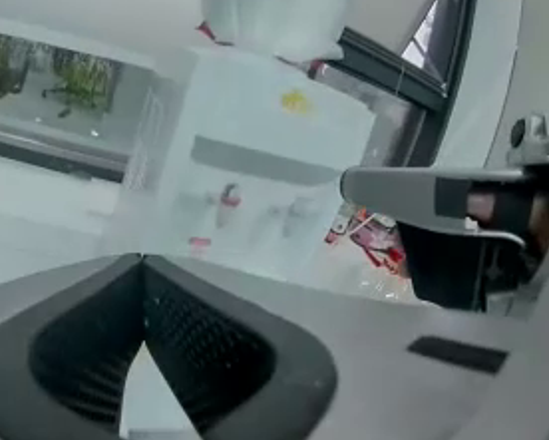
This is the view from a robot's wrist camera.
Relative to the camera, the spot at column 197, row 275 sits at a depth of 10 cm.
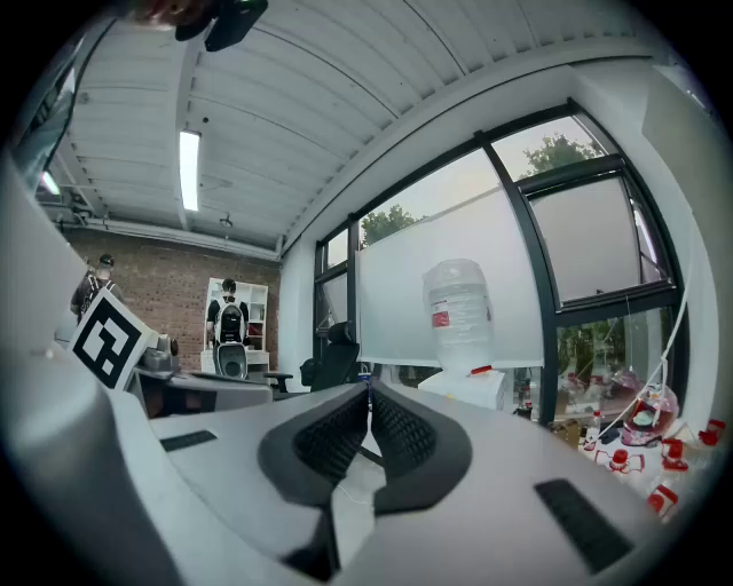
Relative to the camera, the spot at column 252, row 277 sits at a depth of 309 cm.
